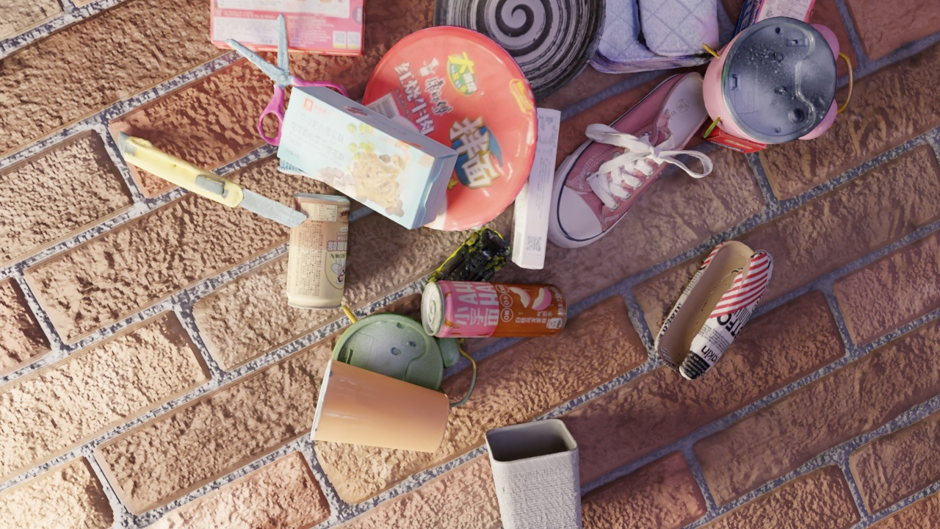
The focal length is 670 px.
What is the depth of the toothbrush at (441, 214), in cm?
71.4
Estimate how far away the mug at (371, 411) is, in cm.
65.8
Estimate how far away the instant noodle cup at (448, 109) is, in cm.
66.8
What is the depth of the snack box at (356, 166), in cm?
65.2
